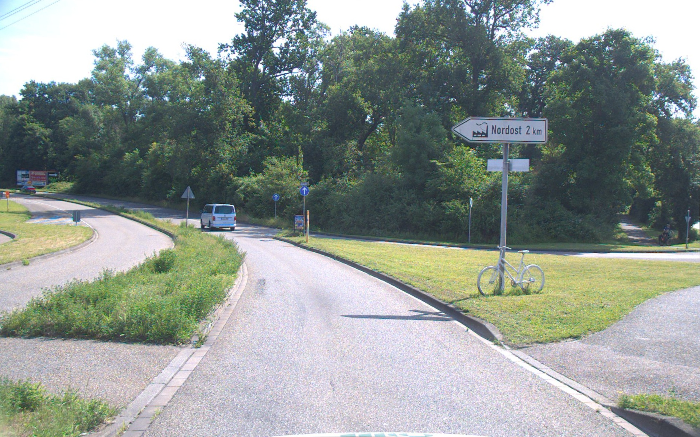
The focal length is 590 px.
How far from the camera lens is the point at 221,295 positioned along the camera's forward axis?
9.70 meters

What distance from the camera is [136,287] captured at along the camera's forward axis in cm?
1041

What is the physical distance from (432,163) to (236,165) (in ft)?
91.9

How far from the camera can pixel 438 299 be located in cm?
1204

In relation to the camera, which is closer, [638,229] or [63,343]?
[63,343]

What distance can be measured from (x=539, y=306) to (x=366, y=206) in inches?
1418

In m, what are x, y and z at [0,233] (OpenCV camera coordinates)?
(-22.19, 1.14, 36.80)

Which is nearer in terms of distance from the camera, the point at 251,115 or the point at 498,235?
the point at 498,235

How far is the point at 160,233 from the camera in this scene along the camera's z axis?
39.7 m

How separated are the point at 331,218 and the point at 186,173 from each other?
2338 cm

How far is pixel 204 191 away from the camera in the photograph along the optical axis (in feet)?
221

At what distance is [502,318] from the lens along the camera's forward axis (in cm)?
941

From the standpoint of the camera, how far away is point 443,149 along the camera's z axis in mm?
48378

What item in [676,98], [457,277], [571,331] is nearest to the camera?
[571,331]

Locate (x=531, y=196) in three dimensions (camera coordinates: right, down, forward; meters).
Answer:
(13.24, -1.30, 44.23)

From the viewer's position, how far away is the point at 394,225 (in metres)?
44.2

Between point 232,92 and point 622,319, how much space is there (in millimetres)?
66024

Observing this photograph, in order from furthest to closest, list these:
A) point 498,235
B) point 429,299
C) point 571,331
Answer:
point 498,235 → point 429,299 → point 571,331

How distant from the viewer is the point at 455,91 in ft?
176

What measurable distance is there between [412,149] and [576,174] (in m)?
13.4

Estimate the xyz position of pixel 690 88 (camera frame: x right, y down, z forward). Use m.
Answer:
(29.54, -10.64, 51.94)

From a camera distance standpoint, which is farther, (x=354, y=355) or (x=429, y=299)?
(x=429, y=299)

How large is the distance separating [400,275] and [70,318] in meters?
10.8
